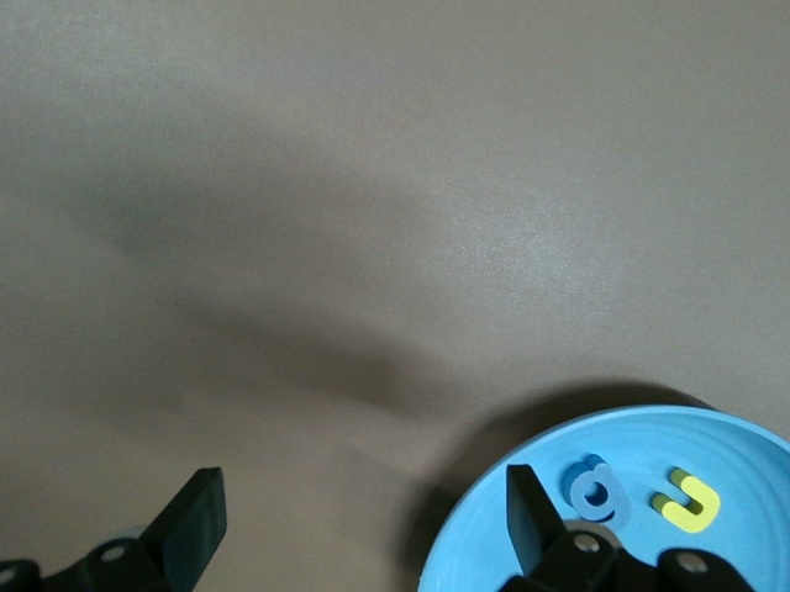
Prompt: how far left-right is the blue plate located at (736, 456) relative to the hand
Response: right 6.4 inches

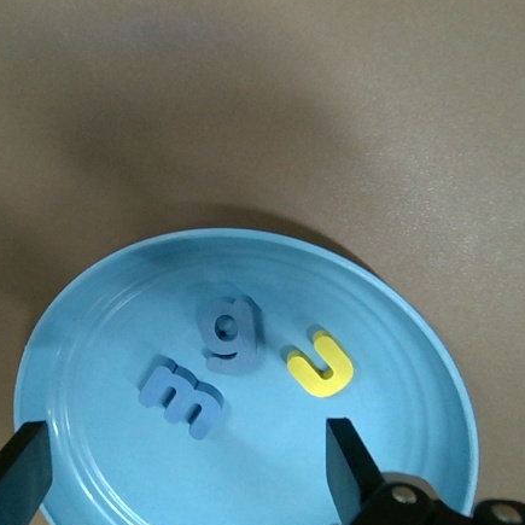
Prompt: how far left-right is the blue plate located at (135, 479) relative to the hand
Response: left 1.2 inches

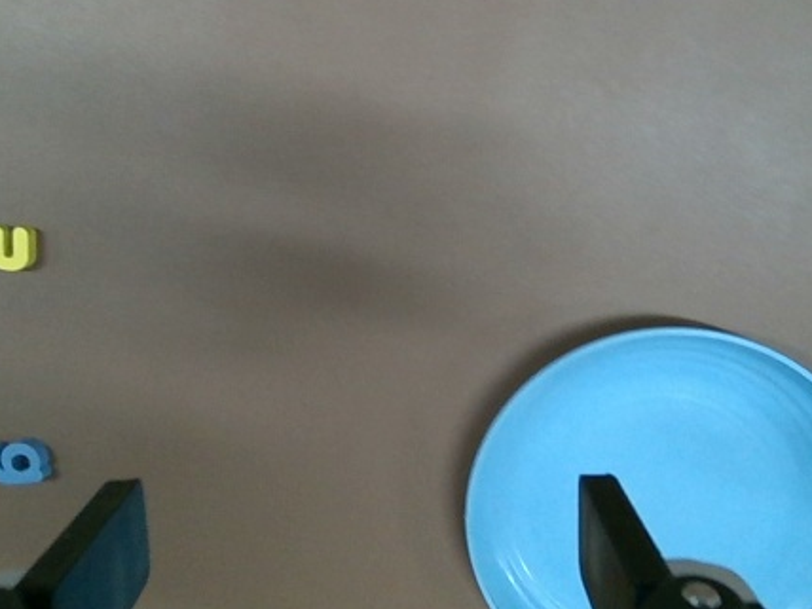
Prompt: how far left-right is the plate located at (752, 473) relative to the hand
Response: right 7.1 inches

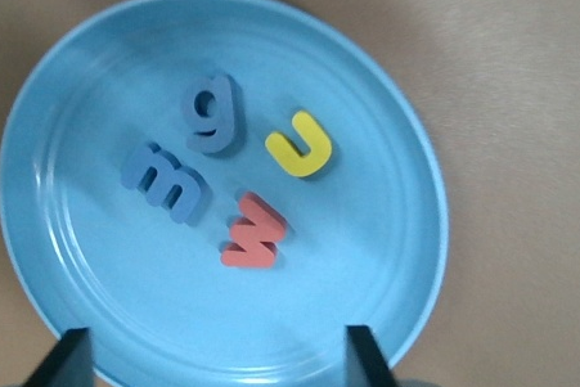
Prompt: how far left-right is the blue plate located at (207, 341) relative to the hand
Response: left 0.4 inches

